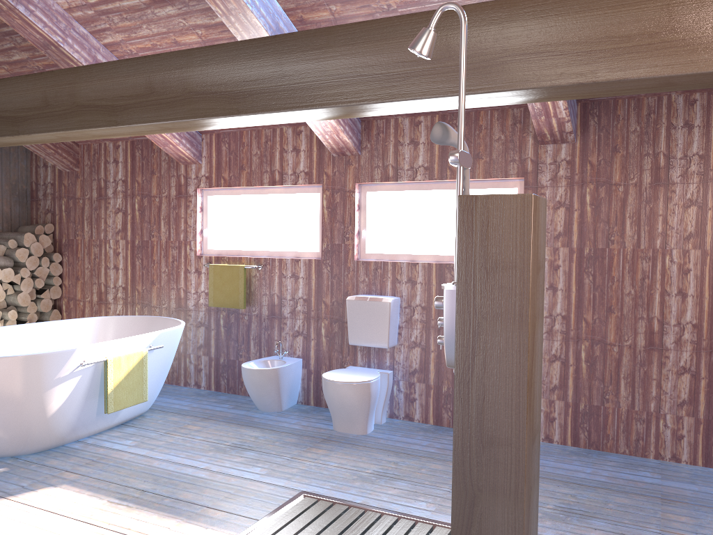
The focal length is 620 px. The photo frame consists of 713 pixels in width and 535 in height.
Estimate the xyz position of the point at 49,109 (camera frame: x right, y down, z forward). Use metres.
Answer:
(-1.99, -1.02, 4.00)

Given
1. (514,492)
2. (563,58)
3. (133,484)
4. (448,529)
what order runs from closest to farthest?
(514,492) < (563,58) < (448,529) < (133,484)

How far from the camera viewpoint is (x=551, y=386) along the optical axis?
13.3 ft

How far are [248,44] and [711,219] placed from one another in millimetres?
2827

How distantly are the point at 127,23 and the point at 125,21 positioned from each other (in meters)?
0.02

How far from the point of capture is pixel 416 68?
9.49 feet

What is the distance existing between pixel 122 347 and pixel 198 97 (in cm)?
170

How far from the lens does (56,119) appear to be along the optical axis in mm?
3971

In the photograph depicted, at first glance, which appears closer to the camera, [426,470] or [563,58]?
[563,58]

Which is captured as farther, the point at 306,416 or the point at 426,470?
the point at 306,416

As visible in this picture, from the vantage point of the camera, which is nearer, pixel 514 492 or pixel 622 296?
pixel 514 492

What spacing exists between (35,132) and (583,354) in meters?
3.85

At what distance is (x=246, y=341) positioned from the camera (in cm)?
517

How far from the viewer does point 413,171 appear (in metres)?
4.44

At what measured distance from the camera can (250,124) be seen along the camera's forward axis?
3.57 metres

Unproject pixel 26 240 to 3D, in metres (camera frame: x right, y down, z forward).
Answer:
(-3.11, -0.25, 5.82)

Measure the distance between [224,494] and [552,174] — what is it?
2.76 meters

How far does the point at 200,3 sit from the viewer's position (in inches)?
148

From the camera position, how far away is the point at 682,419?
3.71m

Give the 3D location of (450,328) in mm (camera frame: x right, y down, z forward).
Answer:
(343, 221, 2242)

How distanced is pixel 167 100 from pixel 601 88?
234cm

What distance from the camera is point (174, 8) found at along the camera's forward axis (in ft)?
12.6

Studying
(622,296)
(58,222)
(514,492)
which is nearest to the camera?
(514,492)
